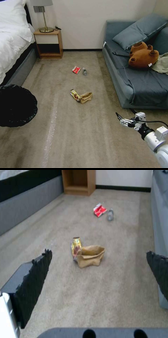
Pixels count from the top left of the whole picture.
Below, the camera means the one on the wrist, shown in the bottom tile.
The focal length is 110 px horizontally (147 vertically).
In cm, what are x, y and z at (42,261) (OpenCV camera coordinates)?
(-3.6, 0.5, 10.2)

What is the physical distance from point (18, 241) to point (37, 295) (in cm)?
101.0

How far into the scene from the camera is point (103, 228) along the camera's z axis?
1.002 metres

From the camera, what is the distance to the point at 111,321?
18.81 inches

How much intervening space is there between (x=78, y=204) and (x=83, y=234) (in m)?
0.593

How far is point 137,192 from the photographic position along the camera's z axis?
1612 mm

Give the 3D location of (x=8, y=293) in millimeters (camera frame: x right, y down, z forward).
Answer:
(-43, 17, 68)

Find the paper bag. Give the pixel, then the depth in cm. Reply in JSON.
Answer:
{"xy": [90, 257], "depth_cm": 69.4}

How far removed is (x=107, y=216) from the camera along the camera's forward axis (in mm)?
1069

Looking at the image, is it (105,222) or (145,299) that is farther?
(105,222)

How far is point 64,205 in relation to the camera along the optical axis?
143.5 cm

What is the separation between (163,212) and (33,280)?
60.1 cm

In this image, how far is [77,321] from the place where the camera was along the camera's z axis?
491 millimetres

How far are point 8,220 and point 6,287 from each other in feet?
3.983

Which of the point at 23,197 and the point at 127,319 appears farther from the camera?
the point at 23,197

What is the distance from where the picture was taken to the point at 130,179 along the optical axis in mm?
1609

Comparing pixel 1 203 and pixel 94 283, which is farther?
pixel 1 203

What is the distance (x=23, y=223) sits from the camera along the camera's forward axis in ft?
3.891
